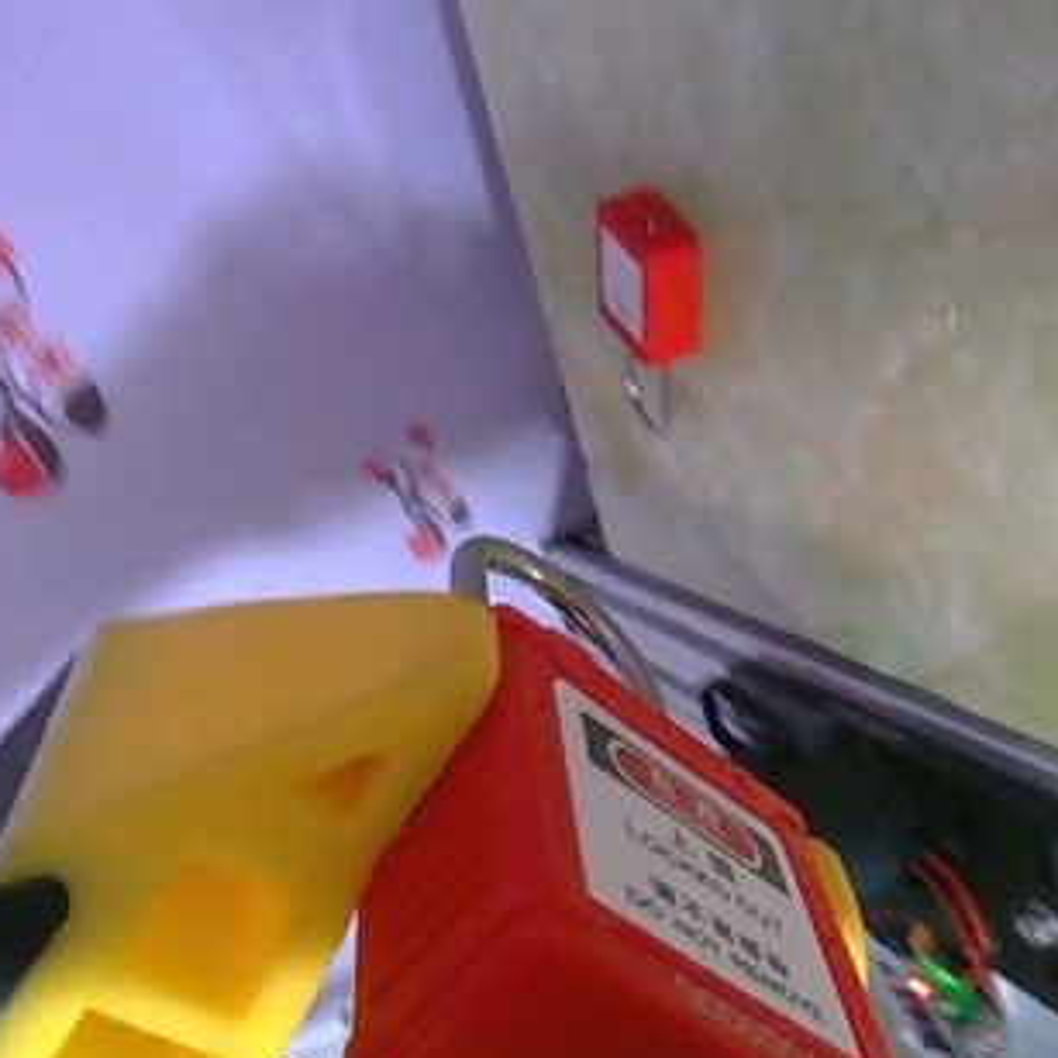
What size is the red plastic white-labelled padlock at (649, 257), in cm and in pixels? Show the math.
Actual size ~ 5.8 cm
Edges: (649, 187), (649, 367)
Size in the image = 367 - 187 = 180 px
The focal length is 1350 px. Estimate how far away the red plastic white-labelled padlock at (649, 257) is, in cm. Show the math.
Distance = focal length * actual size / size in the image = 1350 * 5.8 / 180 = 43.5 cm
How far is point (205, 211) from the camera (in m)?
0.61
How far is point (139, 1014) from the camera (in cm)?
9.7
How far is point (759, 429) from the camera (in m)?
0.45
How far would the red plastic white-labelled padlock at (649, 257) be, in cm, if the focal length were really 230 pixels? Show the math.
Distance = focal length * actual size / size in the image = 230 * 5.8 / 180 = 7.4 cm
